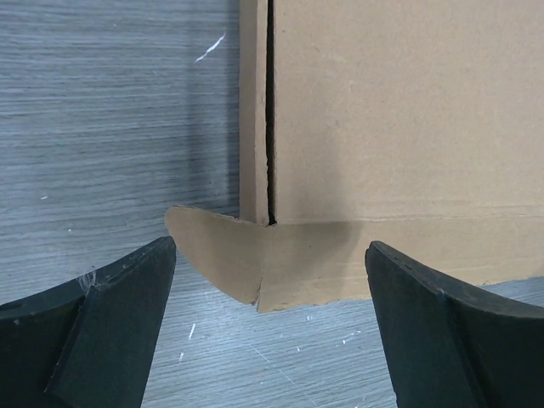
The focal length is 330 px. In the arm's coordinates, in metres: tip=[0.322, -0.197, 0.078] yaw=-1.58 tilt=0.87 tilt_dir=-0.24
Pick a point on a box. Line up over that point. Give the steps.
Box: pixel (392, 115)
Going straight down, the gripper lands at: (266, 242)
Offset right in the picture ≈ 0.060 m
Offset up in the picture ≈ 0.062 m
Picture right, in the arm's axes = (cos(yaw), sin(yaw)) = (cos(-1.58), sin(-1.58)) = (-0.009, -1.000)
Picture up, in the arm's axes = (-sin(yaw), cos(yaw)) = (1.000, -0.009)
Move = offset right · picture right + offset up · picture up = 0.060 · (-0.009, -1.000) + 0.062 · (1.000, -0.009) = (0.061, -0.061) m
New position = tip + move = (0.322, -0.197) + (0.061, -0.061) = (0.383, -0.258) m
Length of the move = √(0.061² + (-0.061)²) = 0.086 m
Already lined up (within 0.02 m)? 0.086 ≥ 0.02, so no
